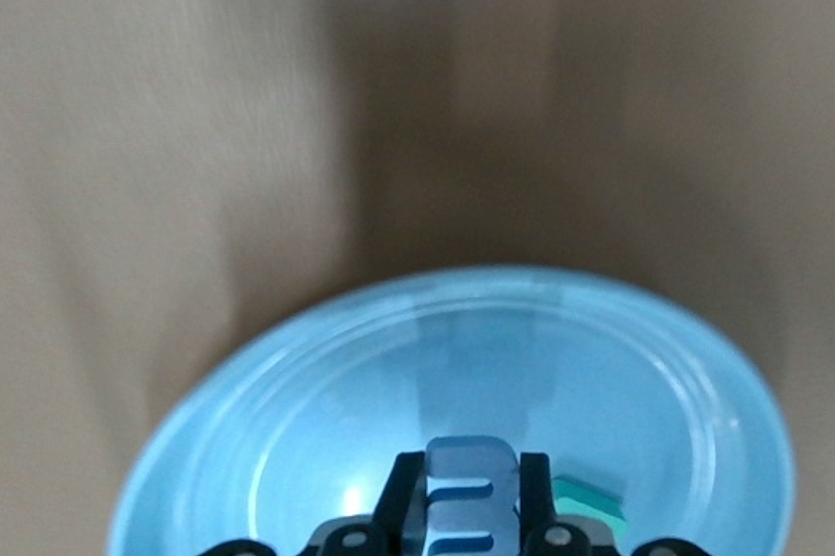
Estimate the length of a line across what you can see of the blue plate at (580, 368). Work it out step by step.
True size ~ 16.6 cm
Edge pixels: (154, 437), (782, 423)
Apparent size = sqrt((782 - 154)**2 + (437 - 423)**2) = 628 px
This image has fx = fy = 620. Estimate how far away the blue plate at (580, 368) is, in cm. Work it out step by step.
Depth = focal length * true size / apparent size = 620 * 16.6 / 628 = 16.4 cm
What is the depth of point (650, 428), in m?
0.195
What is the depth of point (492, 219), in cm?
16.5
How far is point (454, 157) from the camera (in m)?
0.158
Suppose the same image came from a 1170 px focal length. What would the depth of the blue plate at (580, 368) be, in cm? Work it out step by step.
Depth = focal length * true size / apparent size = 1170 * 16.6 / 628 = 30.9 cm
